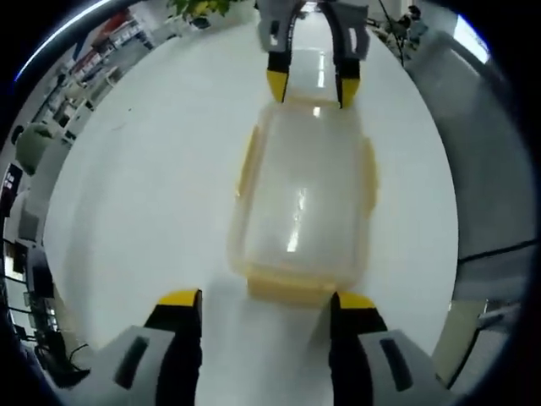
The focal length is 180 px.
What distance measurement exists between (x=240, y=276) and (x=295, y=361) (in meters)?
0.090

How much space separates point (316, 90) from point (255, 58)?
161 mm

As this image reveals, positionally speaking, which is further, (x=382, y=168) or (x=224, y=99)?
(x=224, y=99)

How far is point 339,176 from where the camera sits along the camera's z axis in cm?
14.8

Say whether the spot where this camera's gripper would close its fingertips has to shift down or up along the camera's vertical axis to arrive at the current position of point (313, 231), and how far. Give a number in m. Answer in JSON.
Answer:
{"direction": "up", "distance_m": 0.034}

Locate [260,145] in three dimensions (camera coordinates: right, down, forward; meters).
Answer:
(-0.006, -0.064, 0.171)

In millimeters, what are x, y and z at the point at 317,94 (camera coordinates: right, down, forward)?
(64, -147, 185)

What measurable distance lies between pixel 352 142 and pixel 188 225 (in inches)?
7.17

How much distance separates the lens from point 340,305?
84 mm

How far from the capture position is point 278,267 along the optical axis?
134 mm

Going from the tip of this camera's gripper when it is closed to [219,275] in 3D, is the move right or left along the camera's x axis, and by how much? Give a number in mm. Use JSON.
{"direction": "left", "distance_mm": 37}

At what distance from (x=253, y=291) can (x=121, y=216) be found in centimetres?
19.7

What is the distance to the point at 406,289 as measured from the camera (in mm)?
109

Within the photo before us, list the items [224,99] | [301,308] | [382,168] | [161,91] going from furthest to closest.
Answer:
[161,91], [224,99], [382,168], [301,308]

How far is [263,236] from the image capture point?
14.3cm

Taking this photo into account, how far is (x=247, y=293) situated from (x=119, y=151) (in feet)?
1.045

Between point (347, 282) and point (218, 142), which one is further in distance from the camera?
point (218, 142)

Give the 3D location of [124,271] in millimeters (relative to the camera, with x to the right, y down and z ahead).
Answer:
(-172, 73, 154)

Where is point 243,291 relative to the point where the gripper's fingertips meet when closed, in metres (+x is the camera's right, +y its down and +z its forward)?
(-0.017, 0.015, 0.008)

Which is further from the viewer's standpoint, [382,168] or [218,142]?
[218,142]

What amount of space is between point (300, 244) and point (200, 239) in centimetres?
8.7

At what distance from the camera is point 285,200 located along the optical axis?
149mm

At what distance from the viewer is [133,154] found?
211 mm

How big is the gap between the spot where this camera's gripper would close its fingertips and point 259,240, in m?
0.032

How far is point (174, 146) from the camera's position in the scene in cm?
19.4

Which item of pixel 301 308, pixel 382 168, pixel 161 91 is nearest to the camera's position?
pixel 301 308

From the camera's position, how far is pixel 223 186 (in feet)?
0.535
